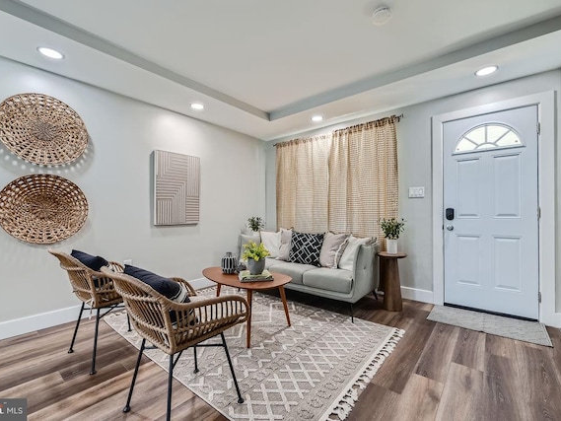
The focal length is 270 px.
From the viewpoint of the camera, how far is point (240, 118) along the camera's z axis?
3.85 m

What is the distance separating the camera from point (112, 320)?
2694 millimetres

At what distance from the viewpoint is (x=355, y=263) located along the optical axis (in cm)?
284

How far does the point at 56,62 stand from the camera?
7.88ft

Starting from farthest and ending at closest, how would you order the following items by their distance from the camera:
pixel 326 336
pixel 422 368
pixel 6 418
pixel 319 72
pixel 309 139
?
pixel 309 139, pixel 319 72, pixel 326 336, pixel 422 368, pixel 6 418

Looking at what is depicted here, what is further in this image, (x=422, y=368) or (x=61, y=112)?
(x=61, y=112)

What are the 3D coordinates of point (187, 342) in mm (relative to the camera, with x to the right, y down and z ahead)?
(-487, 692, 1395)

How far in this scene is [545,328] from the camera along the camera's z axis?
2.56 metres

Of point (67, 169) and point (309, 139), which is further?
point (309, 139)

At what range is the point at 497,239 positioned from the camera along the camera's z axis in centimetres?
289

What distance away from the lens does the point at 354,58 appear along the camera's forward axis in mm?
2601

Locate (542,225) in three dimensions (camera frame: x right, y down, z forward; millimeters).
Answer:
(2508, 142, 2638)

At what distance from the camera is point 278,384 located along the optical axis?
5.71 feet

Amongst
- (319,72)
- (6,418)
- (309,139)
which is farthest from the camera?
(309,139)

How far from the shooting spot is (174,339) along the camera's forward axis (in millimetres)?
1303

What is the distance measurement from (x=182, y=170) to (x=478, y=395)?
363cm

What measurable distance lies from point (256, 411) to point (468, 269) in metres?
2.75

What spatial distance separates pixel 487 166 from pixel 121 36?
3.76 m

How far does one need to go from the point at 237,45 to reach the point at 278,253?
2597 millimetres

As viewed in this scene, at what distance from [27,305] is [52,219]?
82cm

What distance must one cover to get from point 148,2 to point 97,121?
1.57 meters

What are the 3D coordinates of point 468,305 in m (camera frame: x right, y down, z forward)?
(2.10, 1.06, 3.05)
